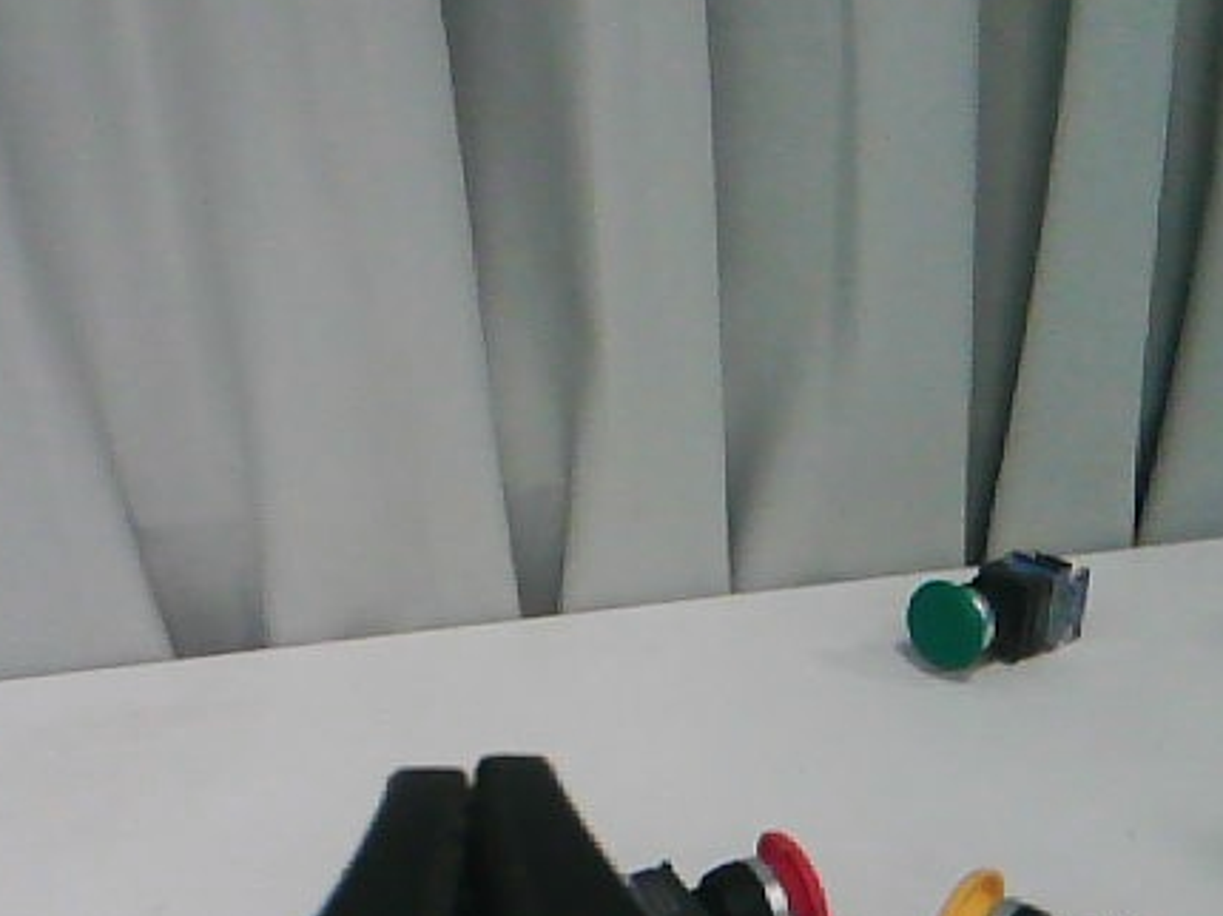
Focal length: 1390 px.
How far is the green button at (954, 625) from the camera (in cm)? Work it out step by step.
True size ≈ 3.5 cm
Edge pixels: (908, 625), (994, 625)
Size in pixels = 994 - 908 = 86 px
Distance = focal length * true size / size in pixels = 1390 * 3.5 / 86 = 56.6 cm
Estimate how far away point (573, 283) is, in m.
0.616
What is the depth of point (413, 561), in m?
0.655
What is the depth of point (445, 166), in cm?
57.7
